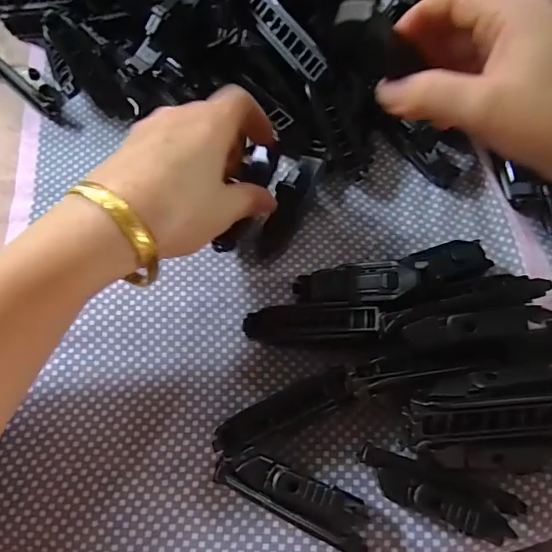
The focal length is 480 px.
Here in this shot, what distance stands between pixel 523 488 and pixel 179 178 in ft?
0.75

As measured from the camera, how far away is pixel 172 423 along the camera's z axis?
0.27m

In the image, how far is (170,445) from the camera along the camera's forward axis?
0.862 feet

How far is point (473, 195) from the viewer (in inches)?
12.09

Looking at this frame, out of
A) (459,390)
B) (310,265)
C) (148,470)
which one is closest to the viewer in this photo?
(459,390)

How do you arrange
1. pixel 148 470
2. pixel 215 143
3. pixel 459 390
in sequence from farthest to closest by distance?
pixel 148 470
pixel 215 143
pixel 459 390

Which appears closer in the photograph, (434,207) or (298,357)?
(298,357)

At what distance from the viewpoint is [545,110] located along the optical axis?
0.632 ft

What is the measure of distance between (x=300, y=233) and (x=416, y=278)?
3.48 inches

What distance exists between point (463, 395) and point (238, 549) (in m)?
0.17

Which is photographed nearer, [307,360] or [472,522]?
[472,522]

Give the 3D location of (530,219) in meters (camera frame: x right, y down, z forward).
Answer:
(0.160, -0.036, 0.298)

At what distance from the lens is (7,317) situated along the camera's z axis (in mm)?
204

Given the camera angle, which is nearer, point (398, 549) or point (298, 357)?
point (398, 549)

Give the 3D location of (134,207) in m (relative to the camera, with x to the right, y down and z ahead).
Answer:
(-0.059, -0.029, 0.203)

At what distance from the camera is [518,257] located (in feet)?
0.94

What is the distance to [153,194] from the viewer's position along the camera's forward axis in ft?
0.68

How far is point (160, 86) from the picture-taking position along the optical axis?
32.7 cm

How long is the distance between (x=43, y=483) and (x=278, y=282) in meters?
0.17

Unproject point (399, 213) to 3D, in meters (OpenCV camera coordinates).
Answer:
(0.079, -0.040, 0.307)

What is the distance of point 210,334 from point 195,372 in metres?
0.02

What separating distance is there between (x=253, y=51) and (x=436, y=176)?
141mm

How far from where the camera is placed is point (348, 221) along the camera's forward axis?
30.6 centimetres
